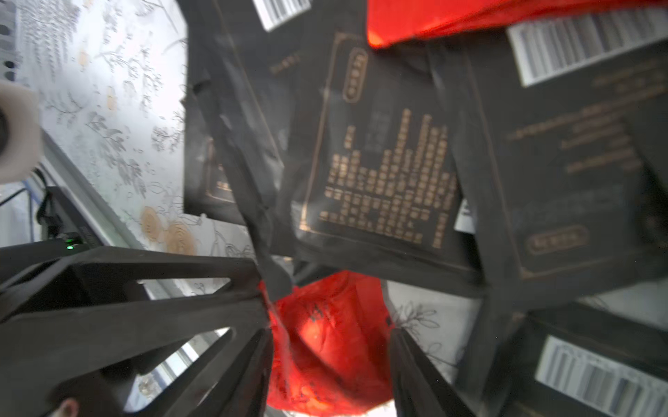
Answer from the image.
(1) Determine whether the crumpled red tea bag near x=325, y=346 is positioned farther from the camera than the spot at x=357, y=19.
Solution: yep
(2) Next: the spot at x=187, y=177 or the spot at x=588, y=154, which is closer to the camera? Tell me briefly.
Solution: The spot at x=588, y=154.
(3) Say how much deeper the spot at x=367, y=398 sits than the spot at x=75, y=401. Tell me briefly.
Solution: Around 3.1 centimetres deeper.
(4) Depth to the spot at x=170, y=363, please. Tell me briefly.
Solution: 19.9 centimetres or so.
